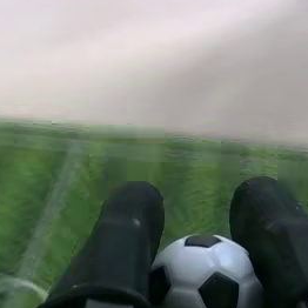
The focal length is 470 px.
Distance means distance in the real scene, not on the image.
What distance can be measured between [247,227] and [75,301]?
3.6cm

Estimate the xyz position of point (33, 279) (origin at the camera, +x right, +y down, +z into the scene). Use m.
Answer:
(-0.044, 0.046, 0.169)

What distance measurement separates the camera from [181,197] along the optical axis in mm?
190

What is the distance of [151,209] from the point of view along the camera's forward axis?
8.6cm

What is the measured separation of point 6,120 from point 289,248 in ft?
0.651

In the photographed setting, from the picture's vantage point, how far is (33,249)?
17.9 cm

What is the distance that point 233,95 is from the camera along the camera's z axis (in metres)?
0.238

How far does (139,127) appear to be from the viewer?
22.6 centimetres

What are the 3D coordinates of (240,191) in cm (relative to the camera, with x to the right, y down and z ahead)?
(1.8, 0.8, 9.4)

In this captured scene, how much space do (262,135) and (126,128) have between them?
0.212 feet

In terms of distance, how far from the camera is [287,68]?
25.2cm

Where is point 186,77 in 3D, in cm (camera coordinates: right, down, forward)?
(1.7, -4.1, 25.2)

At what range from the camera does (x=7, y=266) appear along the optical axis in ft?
0.571

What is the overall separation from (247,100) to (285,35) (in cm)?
6.5

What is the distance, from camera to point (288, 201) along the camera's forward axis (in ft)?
0.280

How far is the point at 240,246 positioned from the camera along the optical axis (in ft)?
0.276
